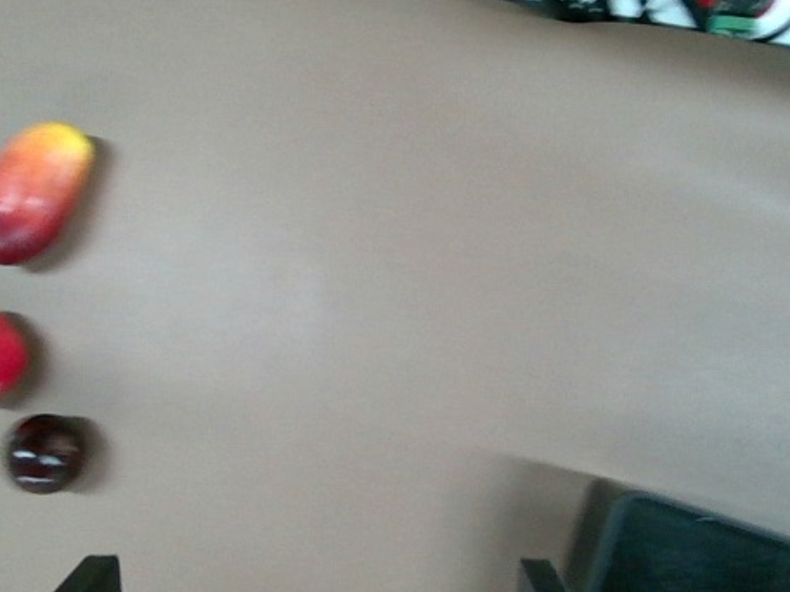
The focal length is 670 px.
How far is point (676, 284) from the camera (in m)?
0.482
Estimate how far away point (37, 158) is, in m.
0.492
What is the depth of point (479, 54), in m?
0.503
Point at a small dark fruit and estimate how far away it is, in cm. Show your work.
Pixel: (44, 452)
Endpoints: (6, 454), (87, 454)
Size in the image = 87 - 6 = 81 px
True size: about 5.7 cm
Distance = focal length * true size / size in the image = 670 * 5.7 / 81 = 47.1 cm
